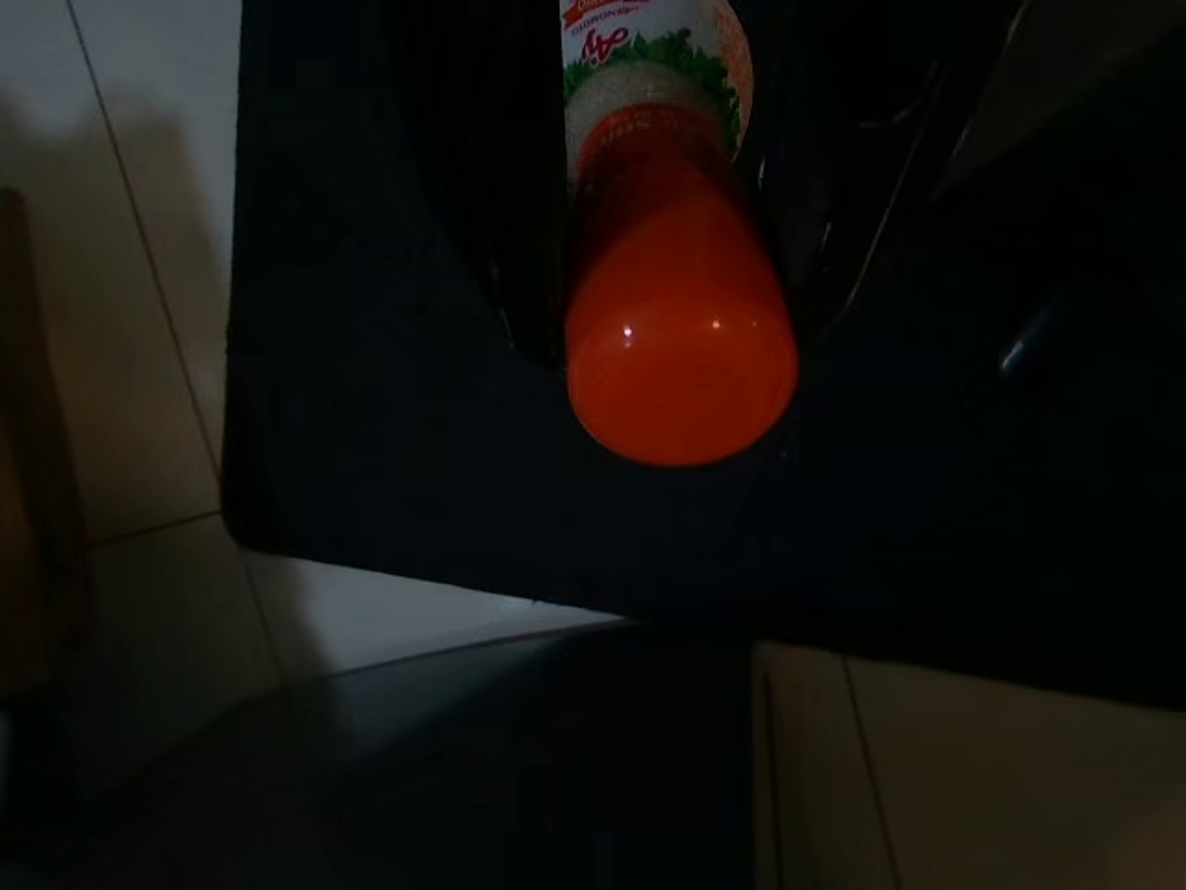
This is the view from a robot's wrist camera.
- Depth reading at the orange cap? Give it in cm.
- 6.9 cm
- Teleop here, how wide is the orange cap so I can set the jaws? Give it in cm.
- 2.0 cm
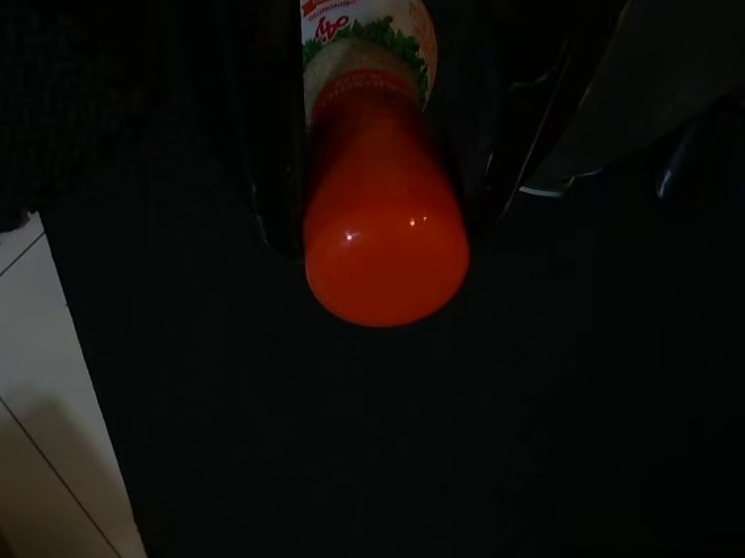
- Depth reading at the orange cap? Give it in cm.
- 7.0 cm
